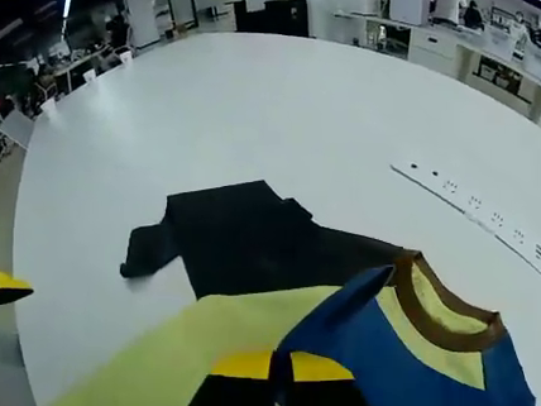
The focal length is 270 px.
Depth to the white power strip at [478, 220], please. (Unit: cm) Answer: Maybe 27.1cm.
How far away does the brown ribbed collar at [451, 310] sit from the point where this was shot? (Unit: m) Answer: Maybe 0.199m.
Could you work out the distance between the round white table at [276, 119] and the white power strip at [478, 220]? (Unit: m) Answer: I get 0.366m.
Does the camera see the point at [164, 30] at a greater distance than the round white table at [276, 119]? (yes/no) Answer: yes
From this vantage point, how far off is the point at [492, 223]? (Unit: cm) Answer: 26.4cm from the camera.
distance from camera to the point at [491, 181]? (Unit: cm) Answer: 31.5cm or so.
